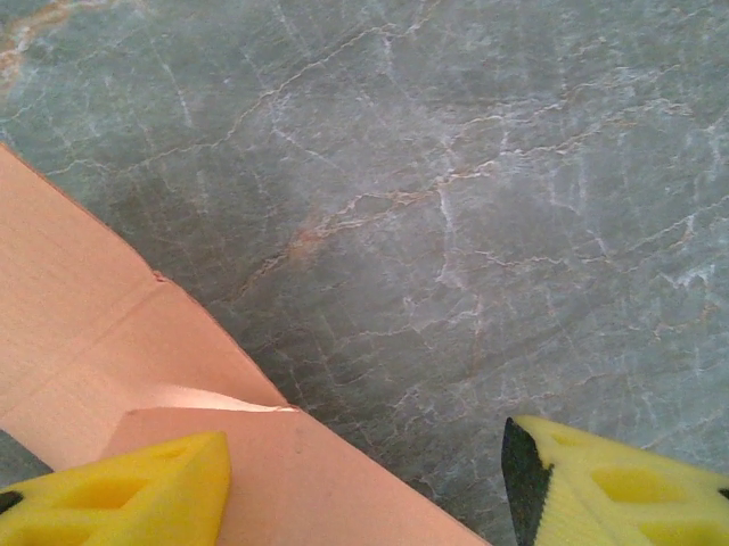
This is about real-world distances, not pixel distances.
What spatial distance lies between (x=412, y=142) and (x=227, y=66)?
7.6 cm

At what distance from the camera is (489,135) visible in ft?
0.624

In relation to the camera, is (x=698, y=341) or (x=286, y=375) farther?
(x=698, y=341)

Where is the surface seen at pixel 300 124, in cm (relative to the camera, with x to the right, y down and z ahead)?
(-2.2, -5.7, 17.0)

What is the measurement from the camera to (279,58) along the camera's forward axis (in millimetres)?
164

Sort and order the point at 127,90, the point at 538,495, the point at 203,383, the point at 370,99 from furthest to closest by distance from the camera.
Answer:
1. the point at 370,99
2. the point at 127,90
3. the point at 203,383
4. the point at 538,495

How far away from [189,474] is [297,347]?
11.3 cm

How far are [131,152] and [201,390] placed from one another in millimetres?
95

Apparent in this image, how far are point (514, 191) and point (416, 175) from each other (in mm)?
47

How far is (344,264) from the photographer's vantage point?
0.608 feet

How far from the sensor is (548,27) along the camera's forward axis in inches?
7.37

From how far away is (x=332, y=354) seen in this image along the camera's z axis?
19.2 centimetres

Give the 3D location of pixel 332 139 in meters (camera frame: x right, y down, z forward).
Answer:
(-0.010, -0.052, 0.174)

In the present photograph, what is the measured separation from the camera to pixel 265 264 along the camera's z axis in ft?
0.582

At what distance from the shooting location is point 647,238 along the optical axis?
222 millimetres

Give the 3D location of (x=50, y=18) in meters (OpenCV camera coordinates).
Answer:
(-0.100, -0.083, 0.144)

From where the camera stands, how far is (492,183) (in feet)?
0.640

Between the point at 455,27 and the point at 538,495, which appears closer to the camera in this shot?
the point at 538,495

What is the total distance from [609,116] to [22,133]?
0.235 m

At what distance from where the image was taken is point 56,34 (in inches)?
5.73

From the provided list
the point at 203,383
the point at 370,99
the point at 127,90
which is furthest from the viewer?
the point at 370,99

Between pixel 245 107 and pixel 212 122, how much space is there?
13mm

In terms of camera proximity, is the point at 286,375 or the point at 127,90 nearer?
the point at 127,90
